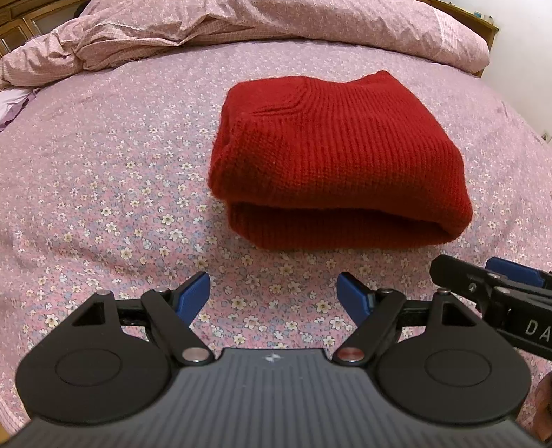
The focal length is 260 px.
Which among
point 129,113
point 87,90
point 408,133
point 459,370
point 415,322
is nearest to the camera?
point 459,370

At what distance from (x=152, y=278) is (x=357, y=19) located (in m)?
0.77

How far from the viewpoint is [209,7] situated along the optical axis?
0.47 meters

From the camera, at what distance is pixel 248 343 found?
0.17 metres

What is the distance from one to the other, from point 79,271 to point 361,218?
0.25m

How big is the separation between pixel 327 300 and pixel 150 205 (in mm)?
181

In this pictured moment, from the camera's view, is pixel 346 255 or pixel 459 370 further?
pixel 346 255

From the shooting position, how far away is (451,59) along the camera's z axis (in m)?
0.61

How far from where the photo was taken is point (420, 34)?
55.9 centimetres

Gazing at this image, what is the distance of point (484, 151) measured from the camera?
12.49 inches

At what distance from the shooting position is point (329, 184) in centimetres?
15.4

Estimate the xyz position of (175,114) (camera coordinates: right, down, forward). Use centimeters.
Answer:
(-14.4, -15.6, 33.4)

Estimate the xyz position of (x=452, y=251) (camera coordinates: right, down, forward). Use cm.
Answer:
(18.0, 3.0, 22.5)

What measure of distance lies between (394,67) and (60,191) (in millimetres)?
709

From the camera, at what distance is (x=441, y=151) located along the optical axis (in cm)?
16.4

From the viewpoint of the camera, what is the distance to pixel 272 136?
0.490 feet

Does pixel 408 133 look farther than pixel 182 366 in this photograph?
Yes

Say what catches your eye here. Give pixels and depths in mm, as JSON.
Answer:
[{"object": "floral bedsheet", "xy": [98, 177], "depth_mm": 246}, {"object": "folded red sweater", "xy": [337, 160], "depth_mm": 156}, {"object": "rumpled quilt", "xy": [240, 26], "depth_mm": 532}]
